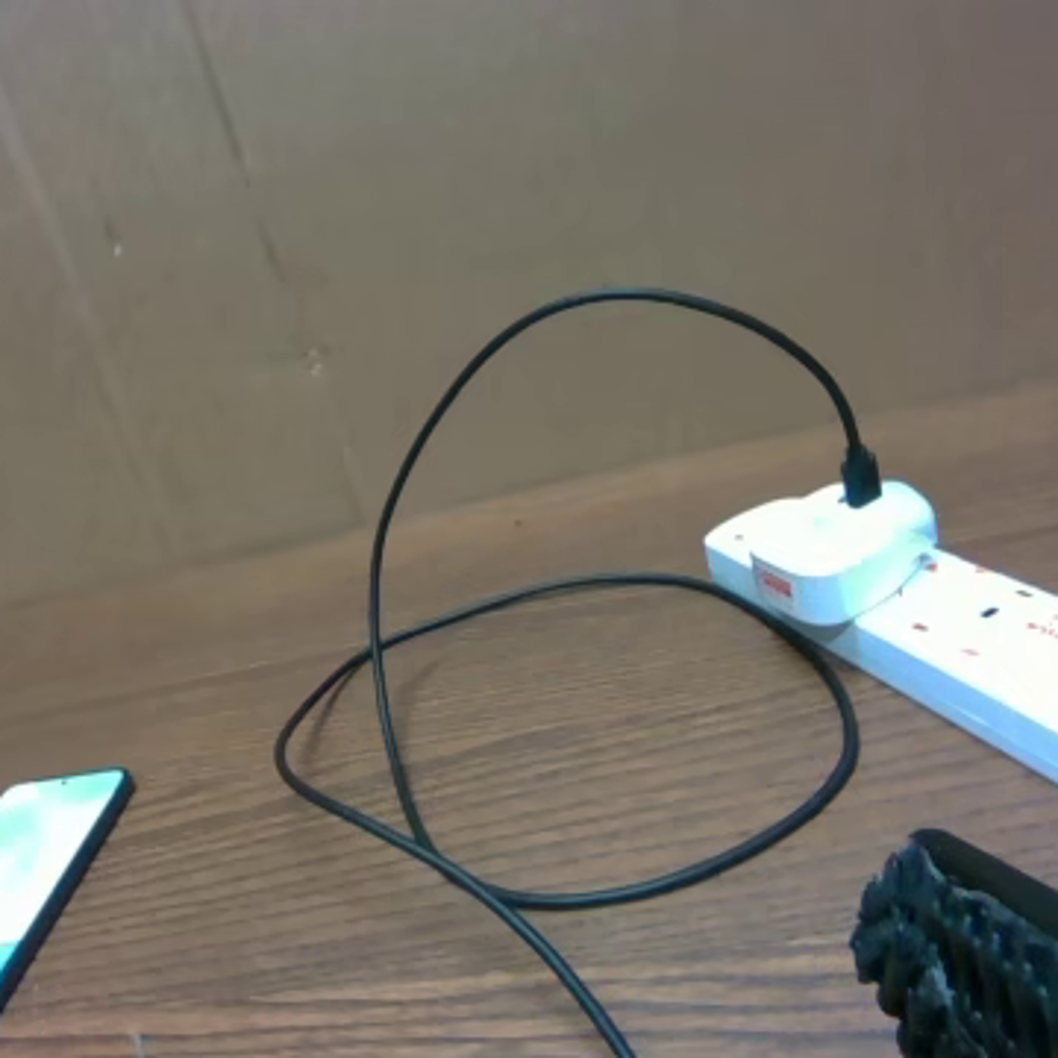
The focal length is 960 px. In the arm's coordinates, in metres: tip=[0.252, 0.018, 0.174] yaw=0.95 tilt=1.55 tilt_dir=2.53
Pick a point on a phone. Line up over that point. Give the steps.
Phone: pixel (30, 850)
Where the gripper would land: below the picture
Gap right in the picture ≈ -0.245 m
Gap up in the picture ≈ 0.248 m
Picture right, in the arm's axes = (cos(yaw), sin(yaw)) = (cos(0.95), sin(0.95)) = (0.582, 0.813)
Picture up, in the arm's axes = (-sin(yaw), cos(yaw)) = (-0.813, 0.582)
Move = gap right × picture right + gap up × picture up = -0.245 × (0.582, 0.813) + 0.248 × (-0.813, 0.582) = (-0.344, -0.055) m
Target = tip + move = (0.252, 0.018) + (-0.344, -0.055) = (-0.092, -0.037) m
Distance to move = √((-0.344)² + (-0.055)²) = 0.348 m
Lined up already (within 0.02 m)? 0.348 ≥ 0.02, so no
